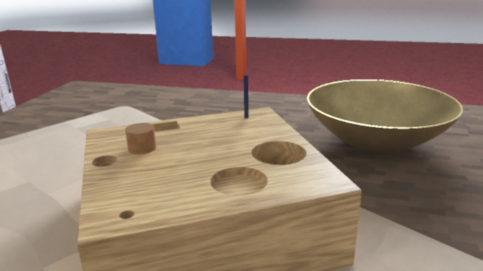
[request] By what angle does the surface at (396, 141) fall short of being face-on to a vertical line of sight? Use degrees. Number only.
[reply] 49
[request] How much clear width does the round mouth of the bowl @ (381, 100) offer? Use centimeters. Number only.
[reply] 18.9
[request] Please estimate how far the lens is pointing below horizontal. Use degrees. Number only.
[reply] 24
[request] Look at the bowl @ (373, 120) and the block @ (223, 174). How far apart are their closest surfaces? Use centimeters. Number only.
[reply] 6.1
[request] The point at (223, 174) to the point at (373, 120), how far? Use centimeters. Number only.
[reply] 33.5
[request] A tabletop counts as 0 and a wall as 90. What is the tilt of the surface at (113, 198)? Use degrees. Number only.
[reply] 0
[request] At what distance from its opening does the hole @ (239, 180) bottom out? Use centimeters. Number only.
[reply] 0.8
